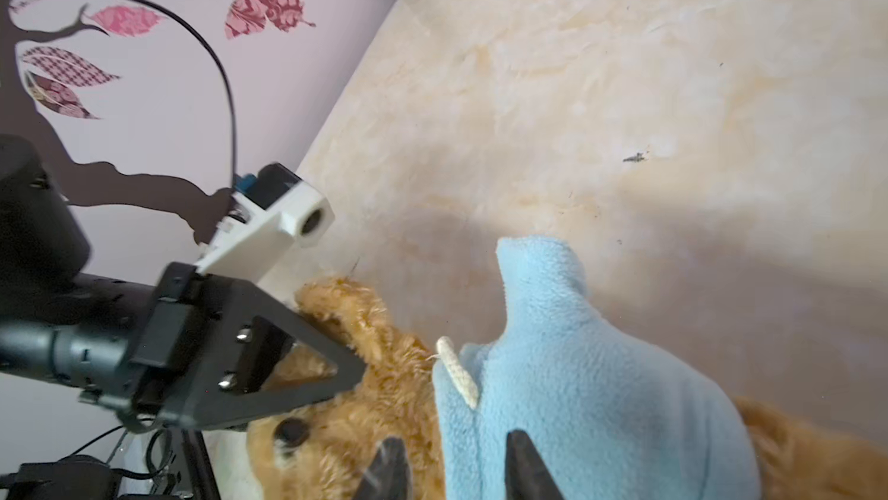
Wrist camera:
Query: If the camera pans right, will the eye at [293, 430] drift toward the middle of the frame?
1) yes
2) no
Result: 2)
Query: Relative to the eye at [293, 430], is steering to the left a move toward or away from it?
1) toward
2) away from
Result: 1)
